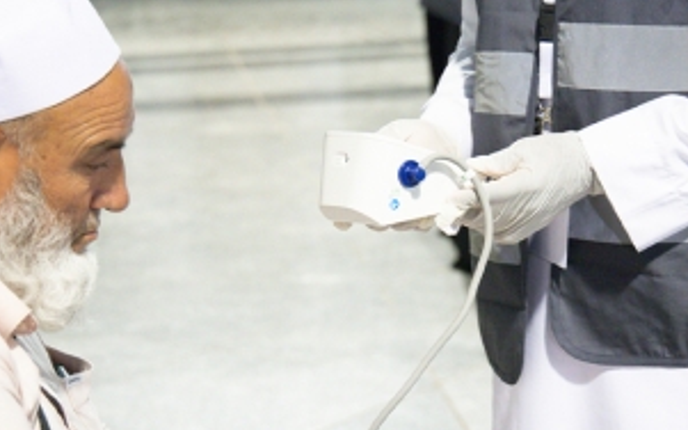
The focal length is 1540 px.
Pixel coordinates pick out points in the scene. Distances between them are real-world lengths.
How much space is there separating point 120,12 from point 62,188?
33.6 feet

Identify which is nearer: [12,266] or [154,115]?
[12,266]

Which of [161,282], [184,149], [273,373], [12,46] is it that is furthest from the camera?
[184,149]

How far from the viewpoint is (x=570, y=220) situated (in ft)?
6.46

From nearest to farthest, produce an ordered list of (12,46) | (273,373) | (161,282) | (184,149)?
(12,46) → (273,373) → (161,282) → (184,149)

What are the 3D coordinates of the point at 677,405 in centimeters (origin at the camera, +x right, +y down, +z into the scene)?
(42, 24, 193)

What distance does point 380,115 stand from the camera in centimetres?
760

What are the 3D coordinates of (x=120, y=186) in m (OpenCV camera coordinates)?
(-0.27, -0.03, 1.86)

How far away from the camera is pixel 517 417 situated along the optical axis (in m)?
2.07

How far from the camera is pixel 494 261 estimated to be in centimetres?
203

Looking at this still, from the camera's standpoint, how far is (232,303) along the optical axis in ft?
16.4

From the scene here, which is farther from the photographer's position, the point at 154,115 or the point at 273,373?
the point at 154,115

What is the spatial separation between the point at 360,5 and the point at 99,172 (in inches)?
398

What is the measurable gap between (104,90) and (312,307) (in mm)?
3183

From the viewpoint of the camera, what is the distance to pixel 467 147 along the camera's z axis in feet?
7.01

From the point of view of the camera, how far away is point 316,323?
15.6 ft

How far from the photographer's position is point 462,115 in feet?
7.02

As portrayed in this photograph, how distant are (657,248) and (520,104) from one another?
0.25 m

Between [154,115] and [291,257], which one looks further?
[154,115]

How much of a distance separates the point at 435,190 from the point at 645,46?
31 cm

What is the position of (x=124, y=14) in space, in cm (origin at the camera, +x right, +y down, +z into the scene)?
(-165, -150, 1165)

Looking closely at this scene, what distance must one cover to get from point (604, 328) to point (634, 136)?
260mm

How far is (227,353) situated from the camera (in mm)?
4530
